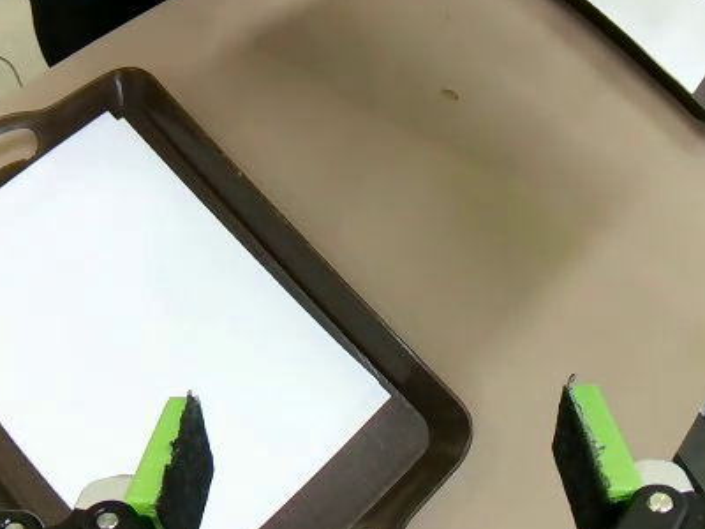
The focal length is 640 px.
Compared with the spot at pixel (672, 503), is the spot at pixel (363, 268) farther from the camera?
yes
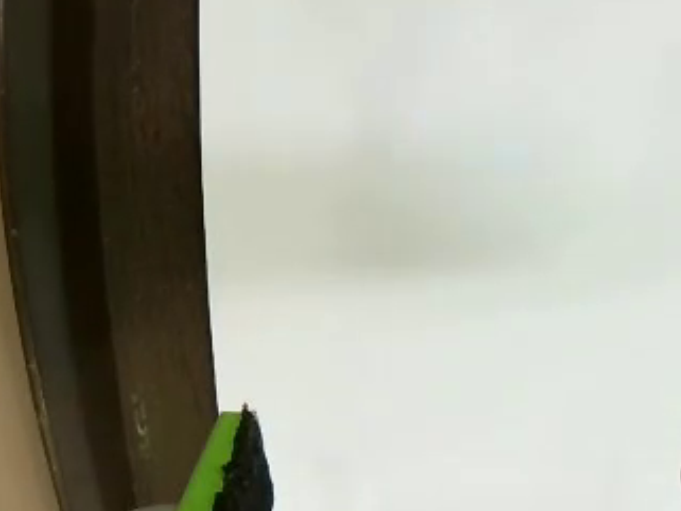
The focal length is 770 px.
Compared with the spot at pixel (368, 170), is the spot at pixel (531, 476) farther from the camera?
yes
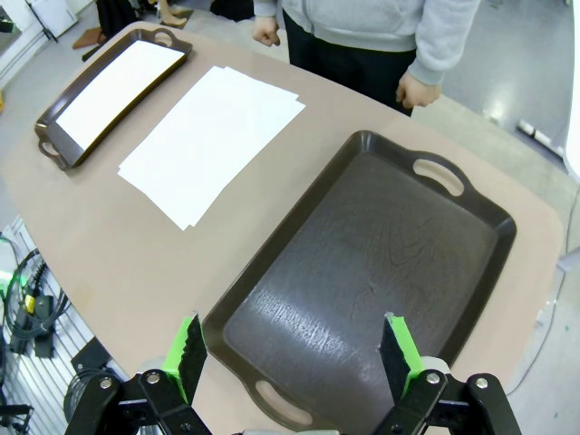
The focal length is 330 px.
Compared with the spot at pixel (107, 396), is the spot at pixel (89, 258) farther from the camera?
yes
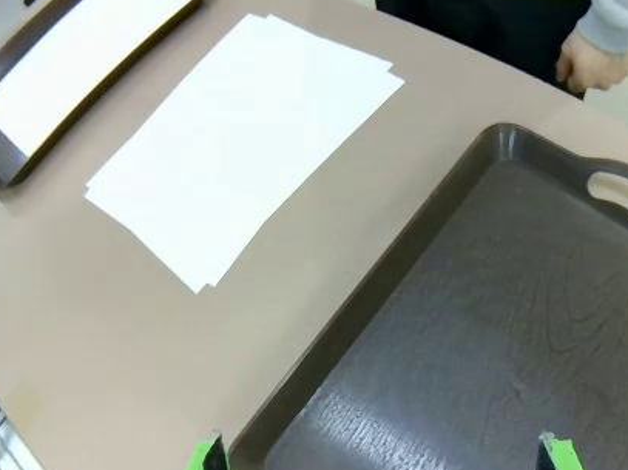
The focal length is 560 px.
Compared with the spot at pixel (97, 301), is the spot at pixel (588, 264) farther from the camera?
no
